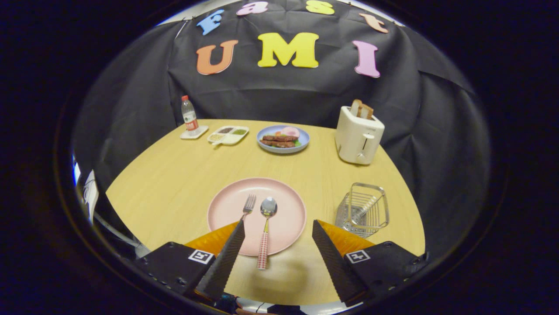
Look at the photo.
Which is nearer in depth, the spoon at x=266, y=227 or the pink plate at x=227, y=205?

Should be the spoon.

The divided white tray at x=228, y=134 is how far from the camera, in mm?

Estimated at 536 millimetres.

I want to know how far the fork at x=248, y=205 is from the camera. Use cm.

Looks like 27.8 centimetres.

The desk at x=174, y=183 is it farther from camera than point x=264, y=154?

No

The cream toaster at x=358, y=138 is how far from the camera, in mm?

The cream toaster at x=358, y=138 sits about 367 millimetres away.

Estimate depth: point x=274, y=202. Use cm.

Close to 29.0 centimetres.

